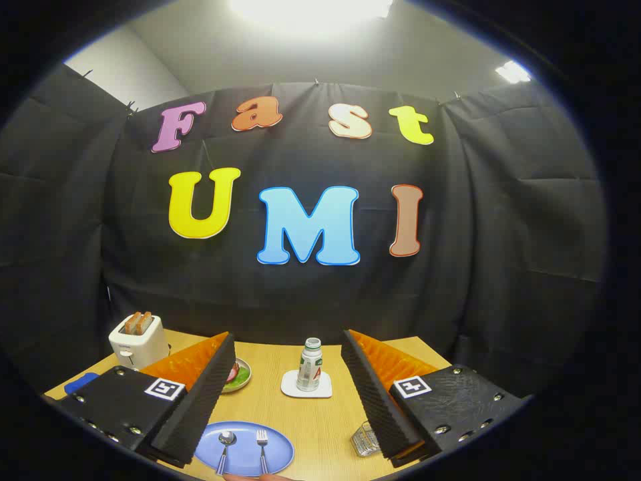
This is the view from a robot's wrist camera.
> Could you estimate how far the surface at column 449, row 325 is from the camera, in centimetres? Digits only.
77.6
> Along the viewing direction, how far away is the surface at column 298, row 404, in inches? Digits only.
15.3
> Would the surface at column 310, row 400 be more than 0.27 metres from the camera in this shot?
Yes
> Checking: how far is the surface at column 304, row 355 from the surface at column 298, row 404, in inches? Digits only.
6.4
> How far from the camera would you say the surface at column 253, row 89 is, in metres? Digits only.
0.772
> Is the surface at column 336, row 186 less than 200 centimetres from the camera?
Yes
